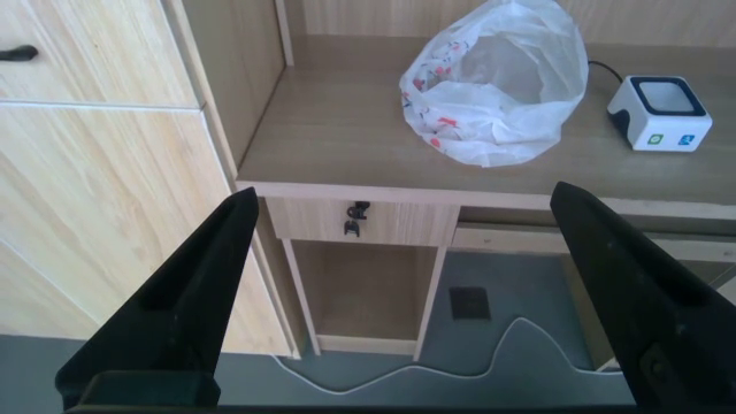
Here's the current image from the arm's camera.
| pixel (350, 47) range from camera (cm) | 74.1 |
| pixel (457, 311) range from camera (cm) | 109.4 |
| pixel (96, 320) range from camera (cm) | 86.4 |
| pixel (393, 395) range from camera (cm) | 96.6 |
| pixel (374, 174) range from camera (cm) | 51.8 |
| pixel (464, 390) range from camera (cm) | 97.4 |
